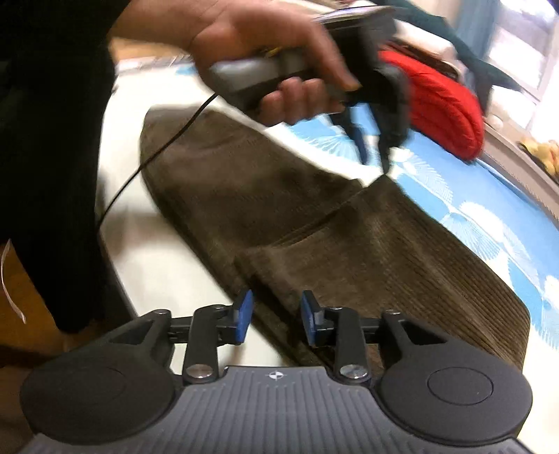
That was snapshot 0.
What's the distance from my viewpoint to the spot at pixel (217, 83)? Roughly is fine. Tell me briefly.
Estimated at 17cm.
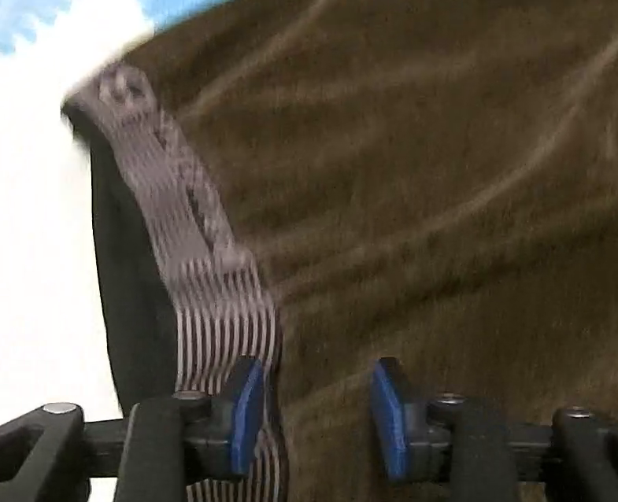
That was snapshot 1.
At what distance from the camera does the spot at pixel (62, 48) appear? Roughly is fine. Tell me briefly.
Roughly 33cm from the viewpoint.
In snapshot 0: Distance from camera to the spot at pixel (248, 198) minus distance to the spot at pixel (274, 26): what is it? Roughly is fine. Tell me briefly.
About 16cm further away.
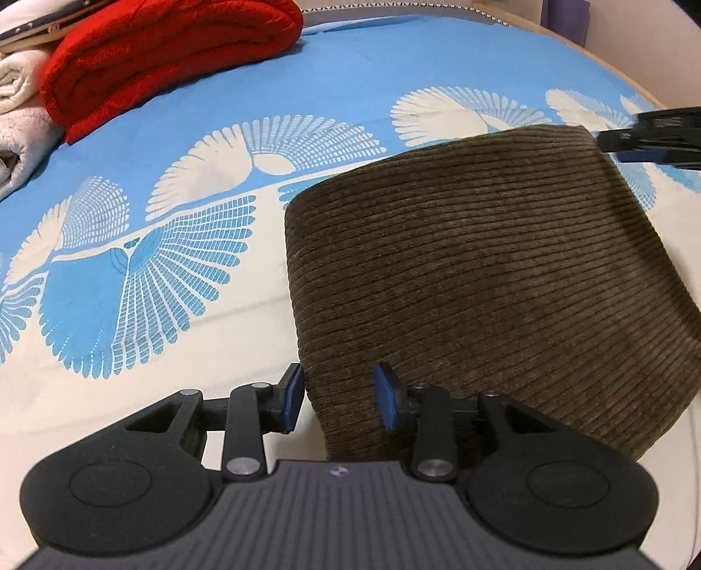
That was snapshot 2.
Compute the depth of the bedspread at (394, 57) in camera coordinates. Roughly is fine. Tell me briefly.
I'd say 50cm.
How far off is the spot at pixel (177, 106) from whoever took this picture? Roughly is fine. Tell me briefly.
About 46cm from the camera.
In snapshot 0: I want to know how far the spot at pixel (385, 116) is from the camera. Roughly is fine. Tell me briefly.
Estimated at 22cm.
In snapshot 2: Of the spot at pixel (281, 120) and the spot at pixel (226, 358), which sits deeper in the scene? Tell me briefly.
The spot at pixel (281, 120) is more distant.
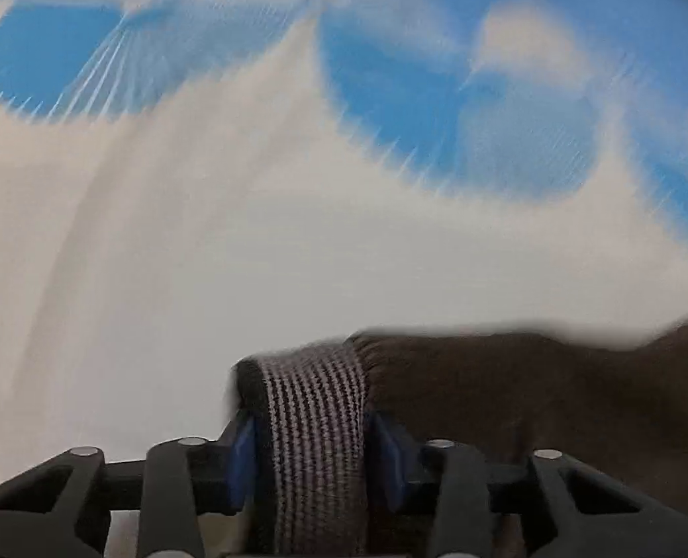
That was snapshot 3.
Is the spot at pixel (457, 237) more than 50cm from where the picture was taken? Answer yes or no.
no
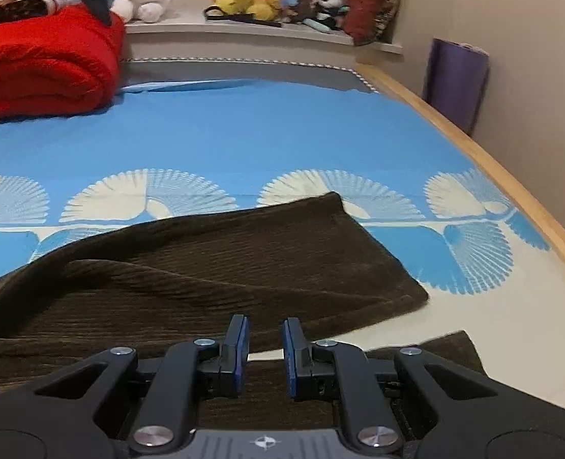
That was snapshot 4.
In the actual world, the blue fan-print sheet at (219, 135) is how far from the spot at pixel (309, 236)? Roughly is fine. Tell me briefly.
Straight line: 36cm.
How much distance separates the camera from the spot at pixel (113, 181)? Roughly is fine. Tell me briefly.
I'd estimate 59cm.
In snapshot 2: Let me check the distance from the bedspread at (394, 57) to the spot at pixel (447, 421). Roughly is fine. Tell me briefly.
About 65cm.
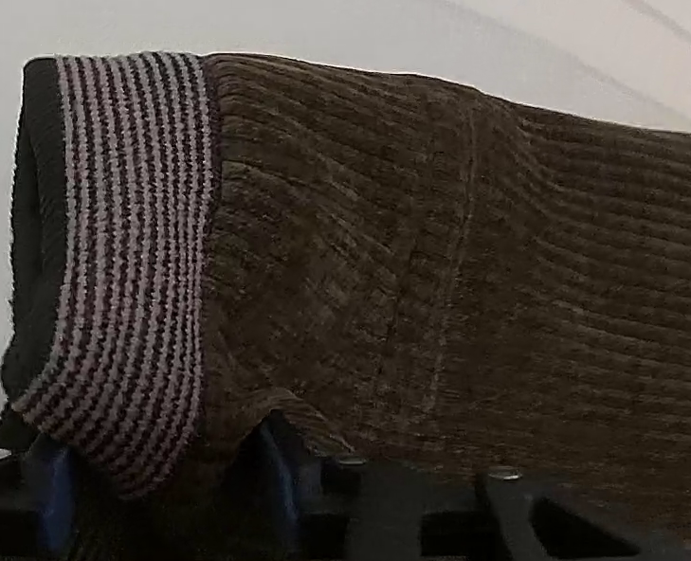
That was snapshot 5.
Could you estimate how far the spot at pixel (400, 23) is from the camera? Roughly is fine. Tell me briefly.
I'd estimate 26cm.
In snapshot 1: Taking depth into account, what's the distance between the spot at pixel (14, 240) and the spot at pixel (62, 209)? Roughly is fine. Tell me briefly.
It's about 3cm.
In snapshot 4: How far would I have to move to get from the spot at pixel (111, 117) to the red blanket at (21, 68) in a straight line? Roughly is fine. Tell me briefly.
approx 26cm
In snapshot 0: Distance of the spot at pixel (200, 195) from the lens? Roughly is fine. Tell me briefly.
I'd estimate 29cm.
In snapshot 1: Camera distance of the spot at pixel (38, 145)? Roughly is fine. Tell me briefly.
Somewhere near 30cm.
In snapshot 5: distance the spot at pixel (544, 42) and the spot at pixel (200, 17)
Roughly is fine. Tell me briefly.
My estimate is 15cm.
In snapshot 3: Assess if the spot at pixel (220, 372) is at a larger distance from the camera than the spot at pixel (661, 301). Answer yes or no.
no
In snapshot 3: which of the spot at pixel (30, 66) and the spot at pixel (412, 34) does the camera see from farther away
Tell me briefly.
The spot at pixel (412, 34), it's more distant.
